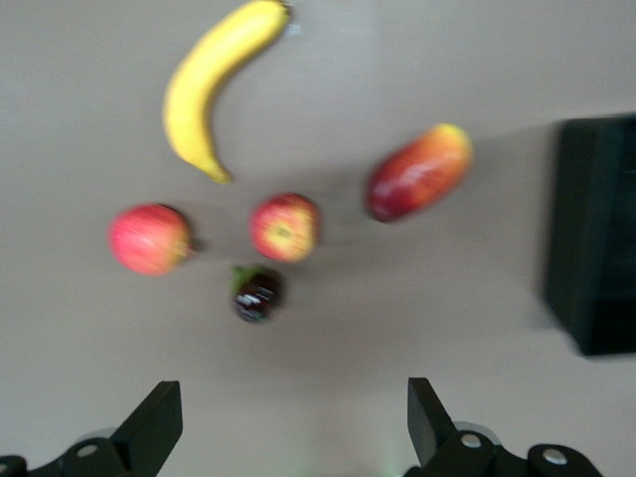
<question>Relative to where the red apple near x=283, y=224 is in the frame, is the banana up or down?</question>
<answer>Up.</answer>
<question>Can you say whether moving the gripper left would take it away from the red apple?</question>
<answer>No.</answer>
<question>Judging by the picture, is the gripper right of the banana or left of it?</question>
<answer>Right.</answer>
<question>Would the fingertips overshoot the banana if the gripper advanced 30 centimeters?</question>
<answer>Yes.</answer>
